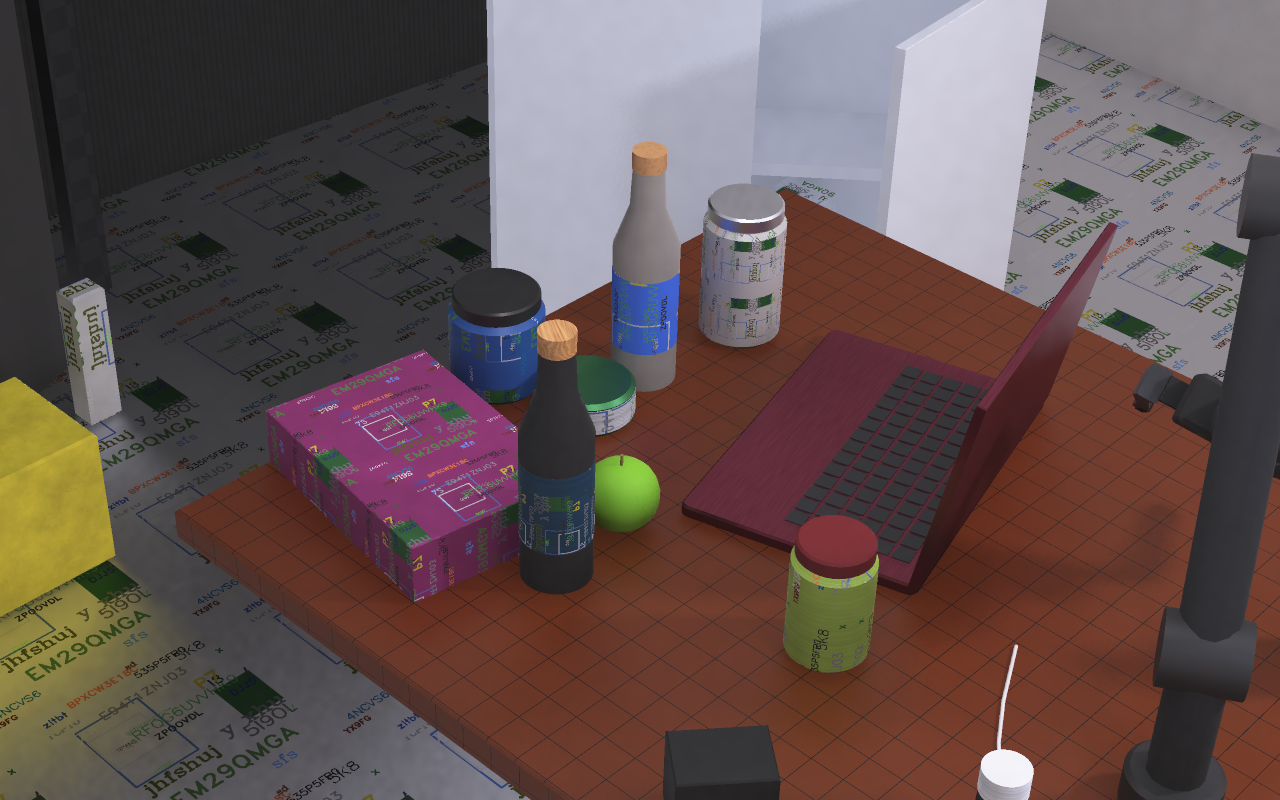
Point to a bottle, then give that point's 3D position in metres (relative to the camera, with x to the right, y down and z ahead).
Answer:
[556,471], at (-0.064, 0.054, 1.588)

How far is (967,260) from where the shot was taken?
2.600 meters

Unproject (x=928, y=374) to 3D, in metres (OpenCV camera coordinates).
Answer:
(0.263, -0.023, 1.903)

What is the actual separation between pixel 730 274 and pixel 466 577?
1.347 ft

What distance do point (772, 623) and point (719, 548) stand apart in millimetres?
99

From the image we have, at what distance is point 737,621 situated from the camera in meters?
1.637

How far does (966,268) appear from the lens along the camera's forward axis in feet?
8.553

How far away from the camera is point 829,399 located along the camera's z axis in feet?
6.129

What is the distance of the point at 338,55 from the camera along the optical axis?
3974 mm

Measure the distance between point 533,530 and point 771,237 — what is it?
0.411m

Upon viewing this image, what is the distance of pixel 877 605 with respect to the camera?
165.7 centimetres

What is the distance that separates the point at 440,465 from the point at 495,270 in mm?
242

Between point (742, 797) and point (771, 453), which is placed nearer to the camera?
point (742, 797)

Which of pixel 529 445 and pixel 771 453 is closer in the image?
pixel 529 445

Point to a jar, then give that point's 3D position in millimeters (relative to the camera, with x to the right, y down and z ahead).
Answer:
(742, 266), at (93, -121, 1894)

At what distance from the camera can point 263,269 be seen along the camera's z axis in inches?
140.52

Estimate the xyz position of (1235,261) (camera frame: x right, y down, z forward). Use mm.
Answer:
(1048, -244, 3674)

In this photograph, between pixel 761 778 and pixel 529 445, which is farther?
pixel 529 445

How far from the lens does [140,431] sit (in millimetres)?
3179
